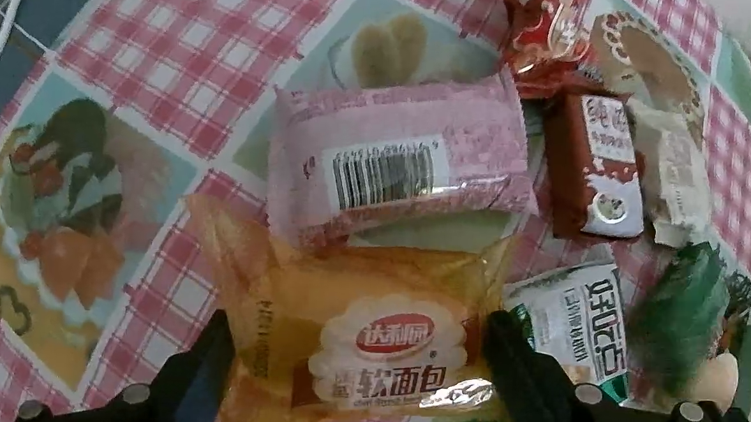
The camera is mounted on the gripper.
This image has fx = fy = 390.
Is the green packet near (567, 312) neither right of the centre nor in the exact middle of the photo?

no

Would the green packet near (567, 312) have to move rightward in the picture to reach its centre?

no

